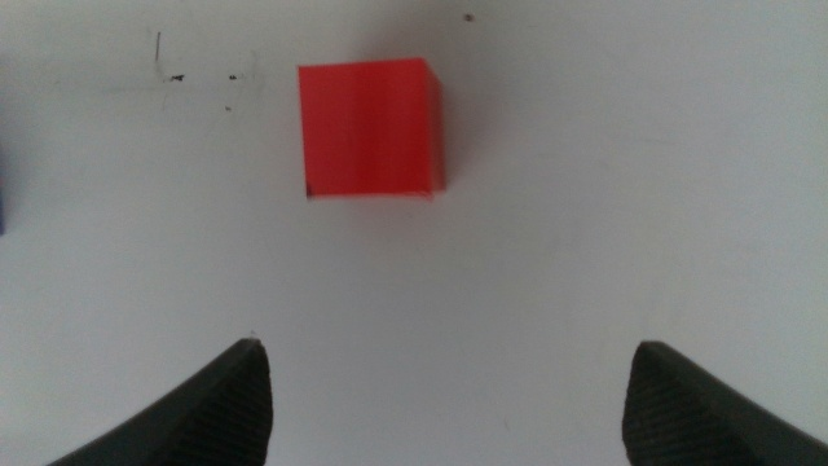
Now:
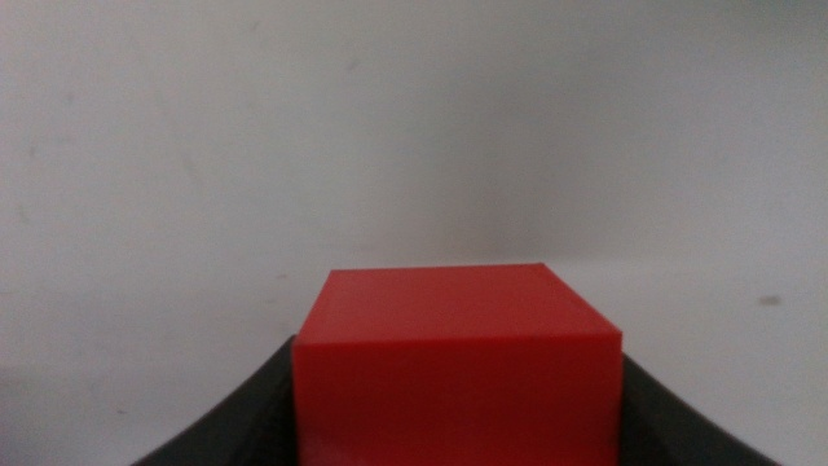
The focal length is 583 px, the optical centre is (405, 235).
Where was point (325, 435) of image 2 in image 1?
moved
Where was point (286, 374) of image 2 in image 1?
on the gripper
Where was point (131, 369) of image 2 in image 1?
[48, 32]
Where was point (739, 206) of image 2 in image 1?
out of view
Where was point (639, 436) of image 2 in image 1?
on the gripper
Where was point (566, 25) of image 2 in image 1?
out of view
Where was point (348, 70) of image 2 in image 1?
out of view
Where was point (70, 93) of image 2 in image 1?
out of view
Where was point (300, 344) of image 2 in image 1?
on the gripper
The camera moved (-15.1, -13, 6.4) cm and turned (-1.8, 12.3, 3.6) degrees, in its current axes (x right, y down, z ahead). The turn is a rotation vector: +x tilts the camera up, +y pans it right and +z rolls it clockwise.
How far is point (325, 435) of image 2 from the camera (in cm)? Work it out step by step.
Same point in image 1: it moved, so can't triangulate
Depth by eye ≈ 9.5 cm
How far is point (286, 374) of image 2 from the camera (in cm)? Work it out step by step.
Same point in image 1: it moves with the camera, so can't triangulate
Depth by eye ≈ 10.0 cm
